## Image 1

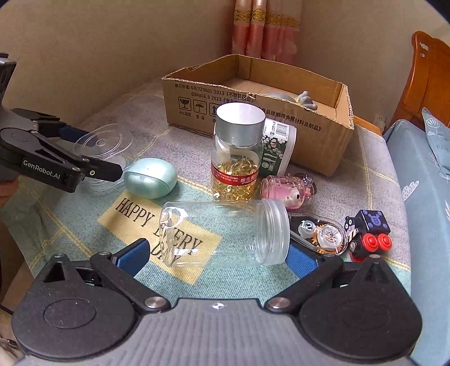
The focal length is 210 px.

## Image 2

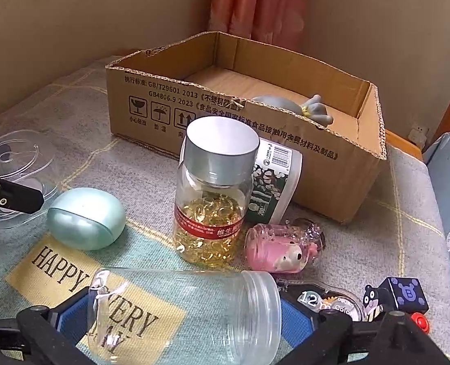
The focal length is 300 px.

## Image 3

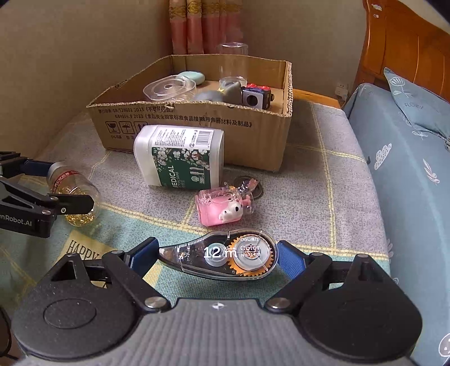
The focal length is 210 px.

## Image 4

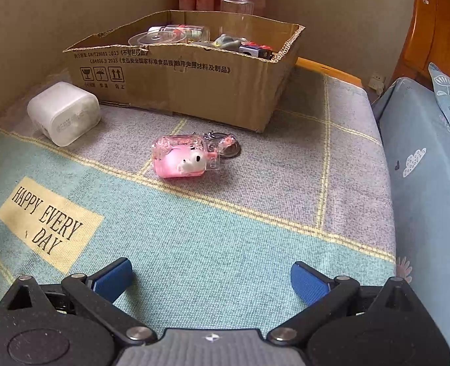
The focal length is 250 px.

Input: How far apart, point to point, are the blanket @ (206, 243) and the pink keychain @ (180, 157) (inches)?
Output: approx. 2.5 inches
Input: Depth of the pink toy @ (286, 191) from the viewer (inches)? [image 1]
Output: approx. 7.5 inches
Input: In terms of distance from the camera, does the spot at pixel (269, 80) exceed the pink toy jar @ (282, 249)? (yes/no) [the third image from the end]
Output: yes
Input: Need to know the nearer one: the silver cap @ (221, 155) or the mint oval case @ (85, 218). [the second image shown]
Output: the silver cap
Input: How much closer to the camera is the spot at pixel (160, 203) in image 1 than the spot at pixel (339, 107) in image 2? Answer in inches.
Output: 8.6 inches
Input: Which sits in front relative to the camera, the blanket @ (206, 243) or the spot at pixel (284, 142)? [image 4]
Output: the blanket @ (206, 243)
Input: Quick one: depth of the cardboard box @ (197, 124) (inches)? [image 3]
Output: approx. 8.1 inches
